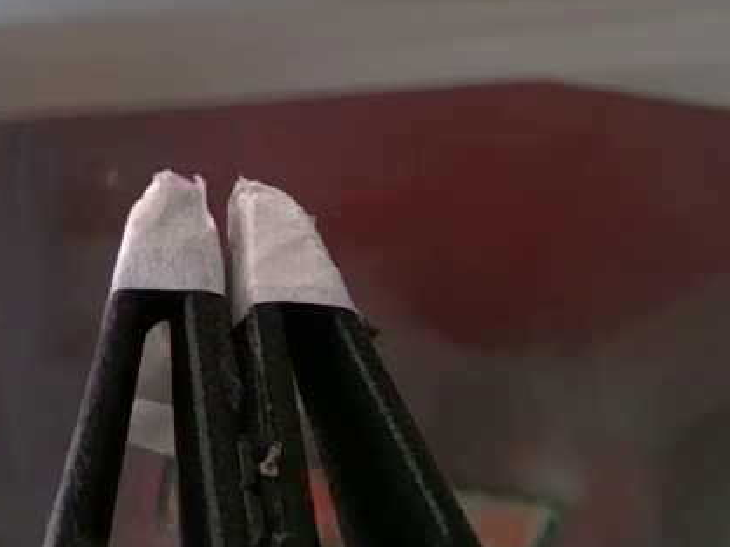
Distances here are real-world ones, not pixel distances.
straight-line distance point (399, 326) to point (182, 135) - 18.6 cm
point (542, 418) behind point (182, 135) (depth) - 14.0 cm
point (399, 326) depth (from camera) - 71.1 cm
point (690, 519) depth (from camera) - 81.8 cm
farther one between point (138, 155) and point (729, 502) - point (729, 502)
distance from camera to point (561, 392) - 74.2 cm
